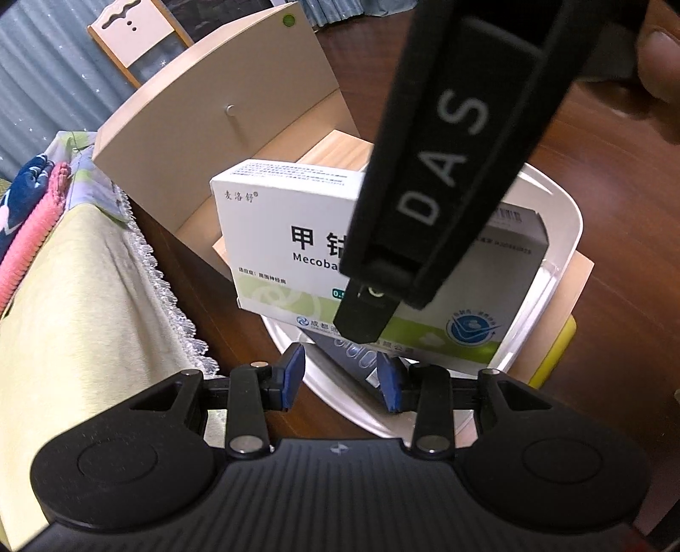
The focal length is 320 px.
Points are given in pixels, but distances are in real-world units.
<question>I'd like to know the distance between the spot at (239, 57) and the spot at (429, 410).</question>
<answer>51.4 centimetres.</answer>
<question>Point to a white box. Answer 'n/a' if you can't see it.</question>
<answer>(283, 248)</answer>
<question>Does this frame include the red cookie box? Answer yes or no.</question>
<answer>No.</answer>
